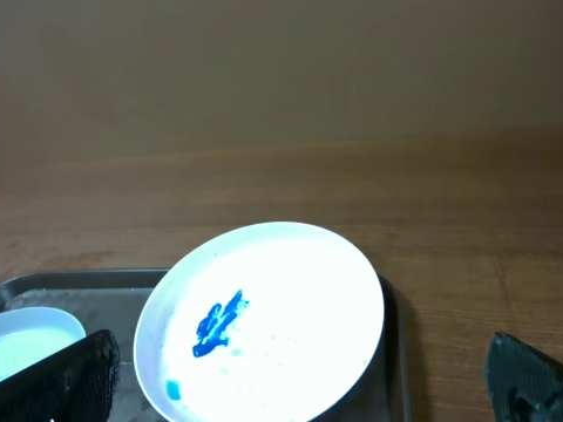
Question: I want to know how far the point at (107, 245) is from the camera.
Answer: 462mm

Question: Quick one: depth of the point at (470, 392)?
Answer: 229mm

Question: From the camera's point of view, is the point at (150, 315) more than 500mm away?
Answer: No

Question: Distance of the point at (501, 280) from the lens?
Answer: 298mm

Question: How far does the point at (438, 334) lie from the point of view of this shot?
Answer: 268mm

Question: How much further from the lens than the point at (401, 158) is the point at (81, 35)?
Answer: 89mm

